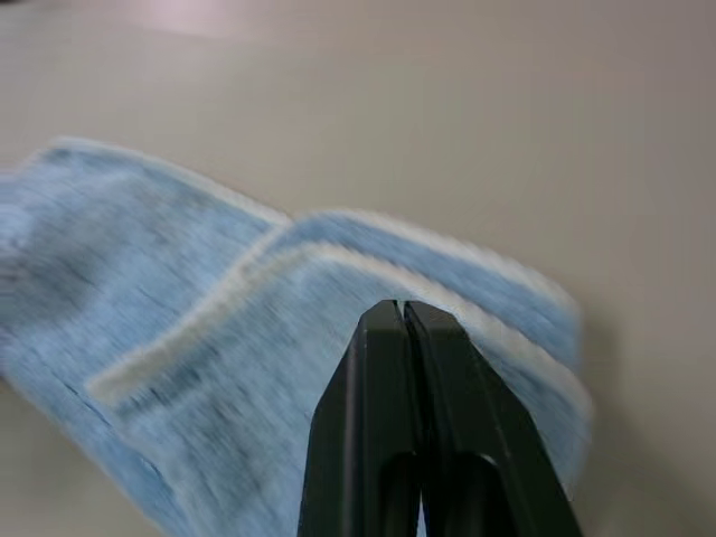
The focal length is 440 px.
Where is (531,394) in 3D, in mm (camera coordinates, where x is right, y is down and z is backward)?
(39, 27, -96)

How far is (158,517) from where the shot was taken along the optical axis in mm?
110

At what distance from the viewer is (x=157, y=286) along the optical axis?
0.567 ft

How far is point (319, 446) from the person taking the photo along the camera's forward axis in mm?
62

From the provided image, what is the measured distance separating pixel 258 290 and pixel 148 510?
0.06 metres

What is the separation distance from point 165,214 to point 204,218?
2.1 centimetres

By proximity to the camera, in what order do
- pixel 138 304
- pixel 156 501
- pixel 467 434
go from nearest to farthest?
pixel 467 434, pixel 156 501, pixel 138 304

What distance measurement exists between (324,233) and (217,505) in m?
0.08

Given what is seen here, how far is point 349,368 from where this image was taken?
0.234ft

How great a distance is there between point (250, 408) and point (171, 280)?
84 millimetres

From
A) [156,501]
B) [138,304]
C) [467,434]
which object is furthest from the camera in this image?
[138,304]

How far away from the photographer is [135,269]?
0.18m

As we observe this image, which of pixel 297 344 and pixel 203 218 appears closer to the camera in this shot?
pixel 297 344

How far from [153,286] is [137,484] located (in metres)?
0.08

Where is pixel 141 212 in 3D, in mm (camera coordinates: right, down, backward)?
(-101, -27, -210)

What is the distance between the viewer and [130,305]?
0.554 ft

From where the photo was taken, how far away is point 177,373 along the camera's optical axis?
122 millimetres

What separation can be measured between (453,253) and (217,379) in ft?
0.24

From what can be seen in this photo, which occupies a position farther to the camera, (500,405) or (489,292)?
(489,292)

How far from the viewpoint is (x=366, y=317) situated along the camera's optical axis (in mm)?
82

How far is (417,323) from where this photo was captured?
0.262 feet

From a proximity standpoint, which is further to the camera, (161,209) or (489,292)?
(161,209)

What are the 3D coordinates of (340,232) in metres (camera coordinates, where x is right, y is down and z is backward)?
(-0.004, -0.012, -0.141)
